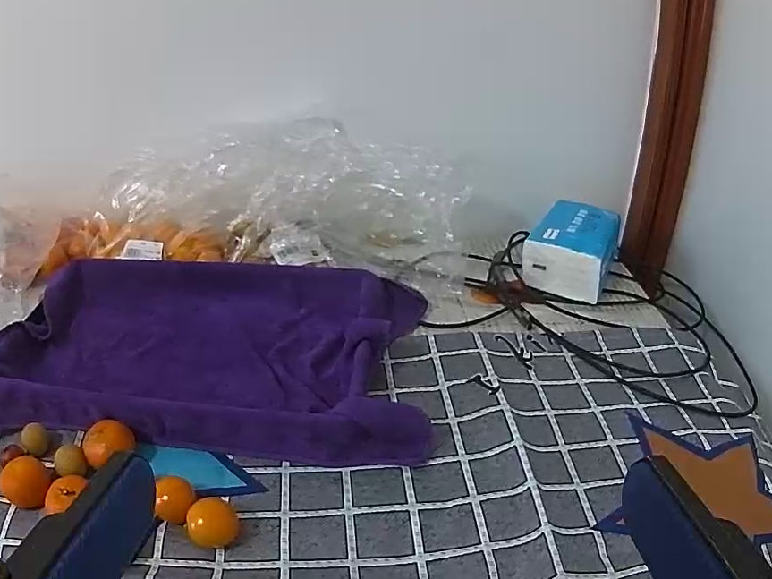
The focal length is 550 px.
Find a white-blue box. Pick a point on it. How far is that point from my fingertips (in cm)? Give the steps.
Where the fingertips would meet: at (393, 449), depth ≈ 12.9 cm
White-blue box: at (569, 249), depth ≈ 55.3 cm
Ahead = object depth - fingertip depth = 55.3 - 12.9 = 42.4 cm
Right of the fingertips ≈ 18.7 cm
Down from the fingertips ≈ -8.7 cm
Straight-line distance = √(ahead² + right² + down²) = √(42.4² + 18.7² + (-8.7)²) = 47.2 cm
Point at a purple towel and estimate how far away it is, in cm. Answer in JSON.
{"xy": [226, 358], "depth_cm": 46.7}
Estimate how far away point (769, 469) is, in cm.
36.7
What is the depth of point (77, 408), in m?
0.372
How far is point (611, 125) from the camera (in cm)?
66.0
